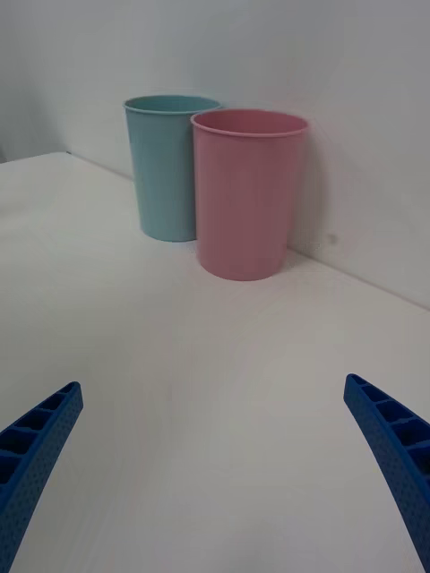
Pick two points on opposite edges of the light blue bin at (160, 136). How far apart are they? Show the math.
True span ≈ 25.9 cm
Edges: (148, 234), (173, 95)
Span in pixels = √((173 - 148)² + (234 - 95)²) = 141 px
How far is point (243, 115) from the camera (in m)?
0.547
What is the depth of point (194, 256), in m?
0.614
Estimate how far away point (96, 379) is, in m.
0.398
